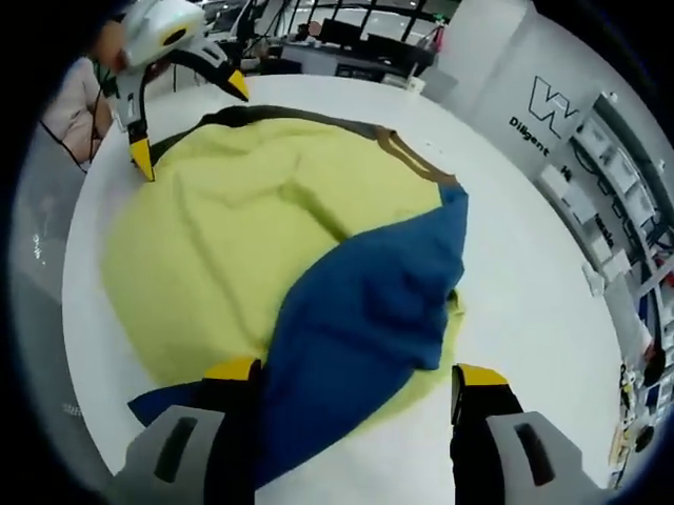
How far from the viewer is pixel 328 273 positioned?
0.480 ft

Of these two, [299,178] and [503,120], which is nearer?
[299,178]

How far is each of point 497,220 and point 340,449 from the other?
0.364 meters

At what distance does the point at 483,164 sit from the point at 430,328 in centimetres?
50.5

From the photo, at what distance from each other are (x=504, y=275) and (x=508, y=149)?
241.7 cm

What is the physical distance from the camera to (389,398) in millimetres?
122

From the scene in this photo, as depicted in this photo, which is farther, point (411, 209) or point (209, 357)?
point (411, 209)

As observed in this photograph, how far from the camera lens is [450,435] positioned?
11.6 cm

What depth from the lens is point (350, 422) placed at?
0.104 m

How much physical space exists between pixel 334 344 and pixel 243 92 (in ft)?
0.950

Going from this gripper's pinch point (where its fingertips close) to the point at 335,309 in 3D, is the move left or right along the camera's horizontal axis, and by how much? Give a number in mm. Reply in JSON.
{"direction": "left", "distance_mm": 20}

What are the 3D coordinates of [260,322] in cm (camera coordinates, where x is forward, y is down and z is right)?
(12.6, 3.6, -5.5)

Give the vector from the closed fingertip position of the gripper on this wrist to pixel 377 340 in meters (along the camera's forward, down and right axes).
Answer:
(0.006, -0.007, 0.006)

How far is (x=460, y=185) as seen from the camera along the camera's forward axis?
0.959ft

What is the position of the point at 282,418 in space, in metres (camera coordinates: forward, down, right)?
(0.094, 0.082, -0.035)

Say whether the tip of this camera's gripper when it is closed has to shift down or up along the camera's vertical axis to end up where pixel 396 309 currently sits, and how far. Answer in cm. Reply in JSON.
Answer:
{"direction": "up", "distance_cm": 2.4}

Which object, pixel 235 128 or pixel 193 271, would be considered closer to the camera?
pixel 193 271

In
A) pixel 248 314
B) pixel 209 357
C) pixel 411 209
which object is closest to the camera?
pixel 209 357

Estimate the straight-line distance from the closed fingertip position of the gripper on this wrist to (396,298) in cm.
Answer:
4.2

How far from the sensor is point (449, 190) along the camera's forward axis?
0.273 meters

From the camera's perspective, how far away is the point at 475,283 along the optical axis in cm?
20.4

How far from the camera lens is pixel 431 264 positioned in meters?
0.165

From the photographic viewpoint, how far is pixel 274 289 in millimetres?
140

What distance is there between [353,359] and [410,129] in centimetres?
44.7

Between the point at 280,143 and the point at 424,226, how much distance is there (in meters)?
0.181

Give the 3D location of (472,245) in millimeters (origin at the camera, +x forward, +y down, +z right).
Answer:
(236, -21, 145)

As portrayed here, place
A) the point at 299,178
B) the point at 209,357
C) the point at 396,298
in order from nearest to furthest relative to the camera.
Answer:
the point at 209,357 → the point at 396,298 → the point at 299,178
